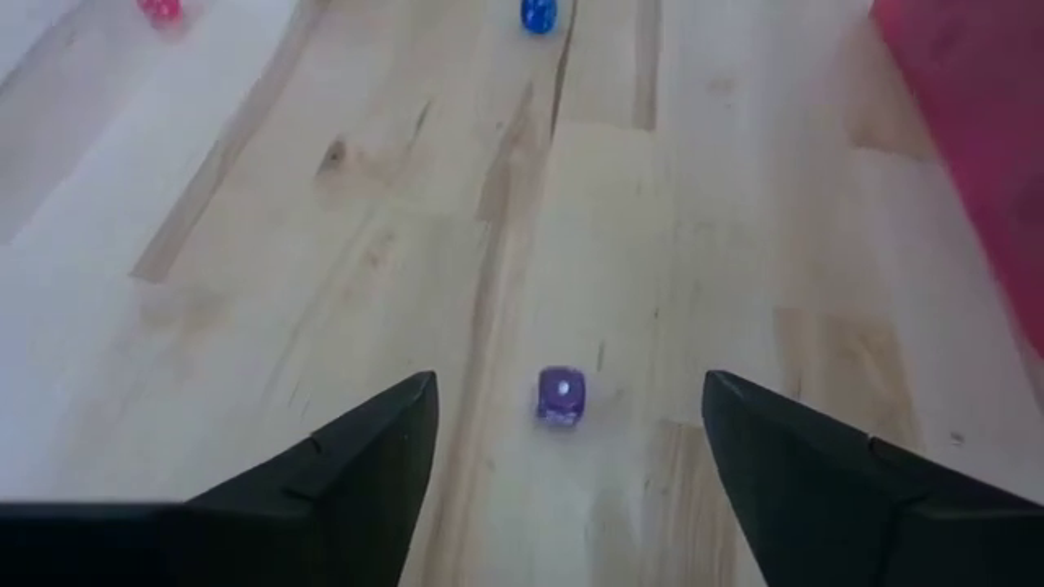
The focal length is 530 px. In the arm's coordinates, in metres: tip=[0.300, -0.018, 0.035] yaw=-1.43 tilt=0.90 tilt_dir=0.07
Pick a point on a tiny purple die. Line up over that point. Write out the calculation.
Tiny purple die: at (558, 397)
Where the gripper would land: (548, 455)
Offset right in the image ≈ 0.003 m
Offset up in the image ≈ 0.014 m
Image right, in the arm's axes = (cos(yaw), sin(yaw)) = (cos(-1.43), sin(-1.43)) = (0.140, -0.990)
Image up, in the arm's axes = (-sin(yaw), cos(yaw)) = (0.990, 0.140)
Move = offset right × image right + offset up × image up = 0.003 × (0.140, -0.990) + 0.014 × (0.990, 0.140) = (0.014, -0.001) m
Goal = tip + move = (0.300, -0.018) + (0.014, -0.001) = (0.314, -0.019) m
Distance to move = √(0.014² + (-0.001)²) = 0.014 m
Lined up before moving (within 0.02 m)? 0.014 < 0.02, so yes
